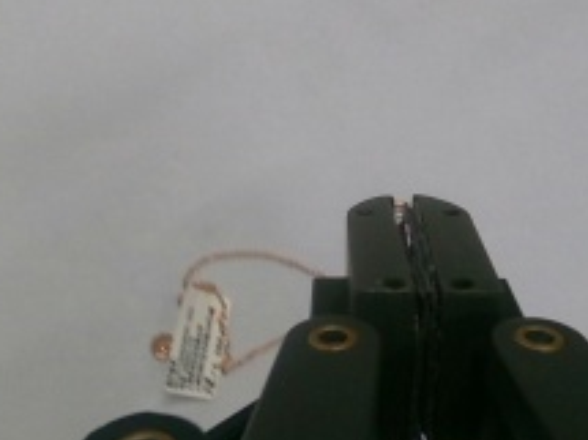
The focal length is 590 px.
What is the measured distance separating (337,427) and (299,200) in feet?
0.455

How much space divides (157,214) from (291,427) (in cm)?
13.8

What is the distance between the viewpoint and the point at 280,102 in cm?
21.4

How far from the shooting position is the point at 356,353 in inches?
2.92

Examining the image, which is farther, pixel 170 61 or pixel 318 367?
pixel 170 61

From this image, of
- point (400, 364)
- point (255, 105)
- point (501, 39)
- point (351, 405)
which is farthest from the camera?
point (501, 39)

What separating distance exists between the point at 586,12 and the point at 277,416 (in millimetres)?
252

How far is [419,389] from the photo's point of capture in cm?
8.8

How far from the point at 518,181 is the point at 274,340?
10.6 centimetres

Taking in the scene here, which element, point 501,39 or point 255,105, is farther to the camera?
point 501,39

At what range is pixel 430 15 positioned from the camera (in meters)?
0.240

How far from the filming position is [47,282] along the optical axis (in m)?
0.178

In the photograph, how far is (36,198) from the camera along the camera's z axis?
0.624ft

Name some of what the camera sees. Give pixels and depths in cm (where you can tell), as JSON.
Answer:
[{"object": "small white tag", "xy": [198, 340], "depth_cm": 17.1}, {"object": "thin copper-coloured chain", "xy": [244, 255]}]

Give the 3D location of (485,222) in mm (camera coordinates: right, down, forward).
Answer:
(67, 1, 200)

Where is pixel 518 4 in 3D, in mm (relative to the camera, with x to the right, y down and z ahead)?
(95, -91, 247)

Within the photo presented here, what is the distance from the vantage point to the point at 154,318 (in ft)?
0.576

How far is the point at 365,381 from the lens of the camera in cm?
6.9
